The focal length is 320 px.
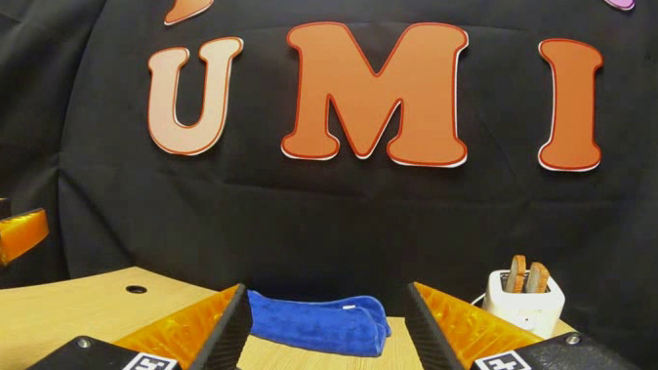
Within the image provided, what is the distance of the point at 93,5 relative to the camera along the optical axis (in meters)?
0.748

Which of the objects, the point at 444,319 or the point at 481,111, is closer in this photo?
the point at 444,319

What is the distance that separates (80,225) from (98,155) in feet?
0.849

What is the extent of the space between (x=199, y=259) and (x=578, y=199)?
2.690ft

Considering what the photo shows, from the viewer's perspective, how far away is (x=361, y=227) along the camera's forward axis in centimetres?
58.9

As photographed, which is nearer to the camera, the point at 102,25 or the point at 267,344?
the point at 267,344

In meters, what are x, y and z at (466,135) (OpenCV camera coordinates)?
(0.238, -0.093, 0.501)

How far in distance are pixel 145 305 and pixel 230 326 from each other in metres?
0.604

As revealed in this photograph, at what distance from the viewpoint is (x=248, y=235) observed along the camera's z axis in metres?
0.653

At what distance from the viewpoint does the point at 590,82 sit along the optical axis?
0.404 m

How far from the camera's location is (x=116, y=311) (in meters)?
0.480

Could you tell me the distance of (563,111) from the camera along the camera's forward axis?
1.413ft

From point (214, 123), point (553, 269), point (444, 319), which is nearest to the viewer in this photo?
point (444, 319)

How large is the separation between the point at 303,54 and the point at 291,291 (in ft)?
1.878

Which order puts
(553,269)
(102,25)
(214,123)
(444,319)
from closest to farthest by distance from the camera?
(444,319) → (553,269) → (214,123) → (102,25)

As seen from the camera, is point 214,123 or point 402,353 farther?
point 214,123

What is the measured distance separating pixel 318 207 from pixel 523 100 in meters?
0.445

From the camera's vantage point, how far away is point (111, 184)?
72.4 centimetres

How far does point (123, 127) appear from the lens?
713 millimetres

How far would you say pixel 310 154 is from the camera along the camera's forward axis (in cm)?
58.6

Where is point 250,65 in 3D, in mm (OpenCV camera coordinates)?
(-170, -286, 614)

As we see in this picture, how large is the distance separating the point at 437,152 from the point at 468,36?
26.0 centimetres

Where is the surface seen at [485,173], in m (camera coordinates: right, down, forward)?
(0.272, -0.018, 0.499)
